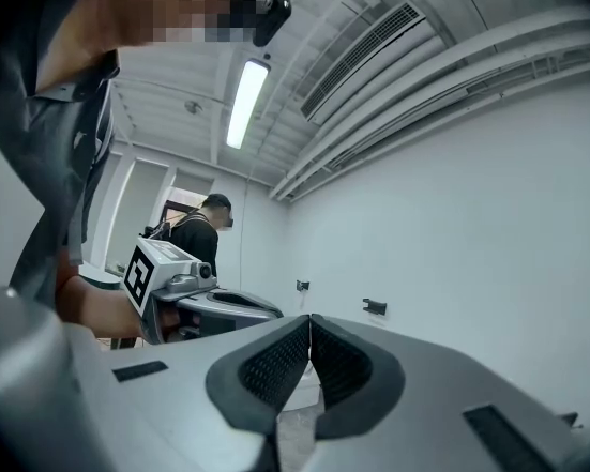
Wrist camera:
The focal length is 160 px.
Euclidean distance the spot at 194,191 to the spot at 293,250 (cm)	206
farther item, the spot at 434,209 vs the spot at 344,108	spot at 344,108
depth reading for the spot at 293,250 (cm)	263
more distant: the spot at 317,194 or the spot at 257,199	spot at 257,199
